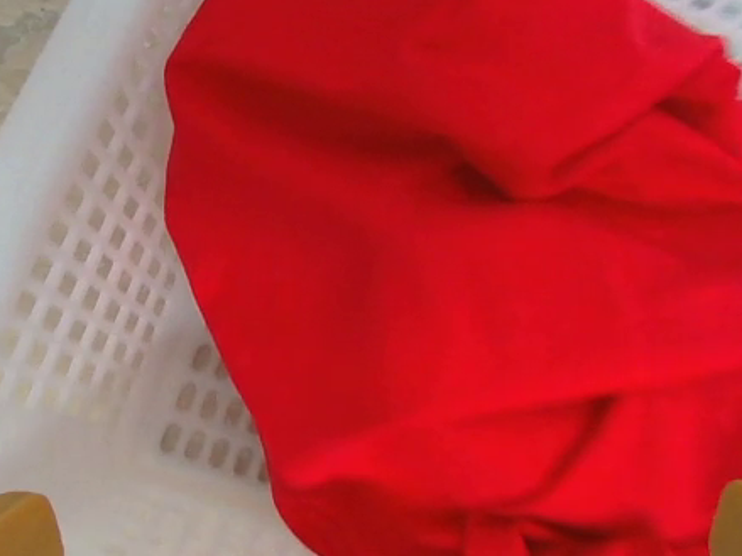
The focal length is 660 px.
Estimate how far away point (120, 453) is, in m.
0.239
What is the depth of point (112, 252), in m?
0.201
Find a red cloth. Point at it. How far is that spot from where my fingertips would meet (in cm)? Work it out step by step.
Where the fingertips would meet: at (379, 514), depth ≈ 9.4 cm
Red cloth: at (533, 288), depth ≈ 18.4 cm
Ahead = object depth - fingertip depth = 18.4 - 9.4 = 9.0 cm
Right of the fingertips ≈ 4.4 cm
Down from the fingertips ≈ -3.0 cm
Distance = √(ahead² + right² + down²) = √(9.0² + 4.4² + (-3.0)²) = 10.5 cm
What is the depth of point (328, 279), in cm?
18.4
